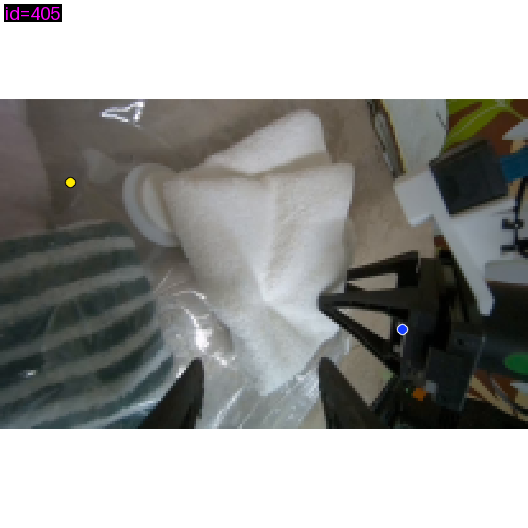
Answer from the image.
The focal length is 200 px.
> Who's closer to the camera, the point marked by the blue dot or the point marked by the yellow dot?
the point marked by the yellow dot
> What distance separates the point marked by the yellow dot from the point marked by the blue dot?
~0.240 meters
